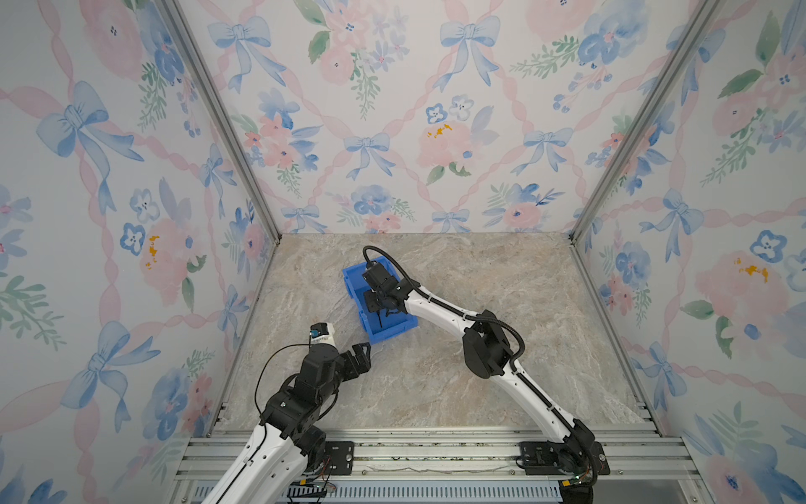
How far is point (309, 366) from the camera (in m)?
0.58
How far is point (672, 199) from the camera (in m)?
0.81
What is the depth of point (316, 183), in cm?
108.1
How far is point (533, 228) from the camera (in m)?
1.24
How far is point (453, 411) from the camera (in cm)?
82.9
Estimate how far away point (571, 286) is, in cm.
107.3
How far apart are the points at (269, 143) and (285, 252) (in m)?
0.39
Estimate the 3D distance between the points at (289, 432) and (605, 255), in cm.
108.7
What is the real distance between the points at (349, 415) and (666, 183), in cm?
103.6
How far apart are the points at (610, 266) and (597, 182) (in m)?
0.29
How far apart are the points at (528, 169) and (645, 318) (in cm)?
56.7
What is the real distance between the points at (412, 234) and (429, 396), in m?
0.61
